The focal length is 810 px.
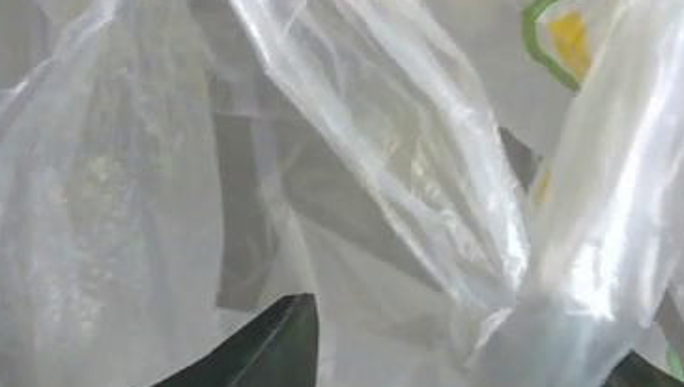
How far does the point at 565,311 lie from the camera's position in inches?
3.68

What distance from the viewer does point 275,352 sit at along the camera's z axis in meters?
0.120

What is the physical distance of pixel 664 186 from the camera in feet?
0.300

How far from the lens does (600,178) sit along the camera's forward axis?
90mm

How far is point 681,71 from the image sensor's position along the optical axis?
9.2 centimetres

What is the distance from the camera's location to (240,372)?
0.349 feet

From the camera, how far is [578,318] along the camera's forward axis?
0.094 meters

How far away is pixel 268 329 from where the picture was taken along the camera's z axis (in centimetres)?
12.9

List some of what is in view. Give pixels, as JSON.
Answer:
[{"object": "bag", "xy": [554, 350]}]
